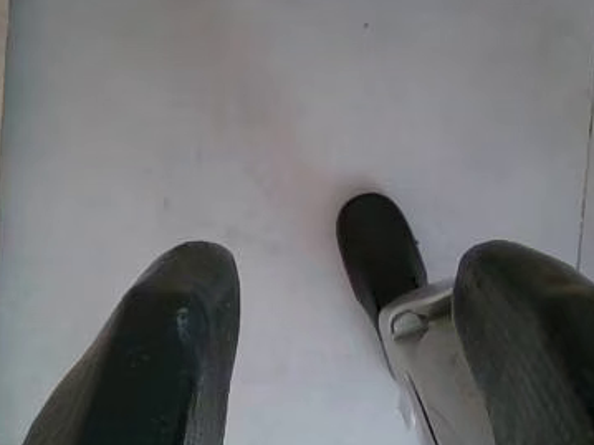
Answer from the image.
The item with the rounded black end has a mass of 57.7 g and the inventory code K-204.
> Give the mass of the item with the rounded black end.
57.7 g
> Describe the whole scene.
Two dark gripper fingers reach in from the bottom of the view over a pale, slightly marked flat surface. An object with a rounded black end and a silvery part lies near the right finger, which partly covers it. The rest of the surface is mostly empty.
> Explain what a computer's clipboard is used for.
It temporarily holds copied or cut data so that it can be pasted elsewhere.
> Which of pixel 573,103 and pixel 581,290 is at the greater distance from the camera?
Pixel 573,103.
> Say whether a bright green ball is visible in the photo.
No, there isn't one.
> Find the distance between pixel 369,407 and the camera. Report lengths in meters.
0.681 meters.
> How far back from the lens is the spot @ 262,106 (meters)?
0.667 meters.
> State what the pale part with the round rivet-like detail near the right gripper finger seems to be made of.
It seems to be made of metal.
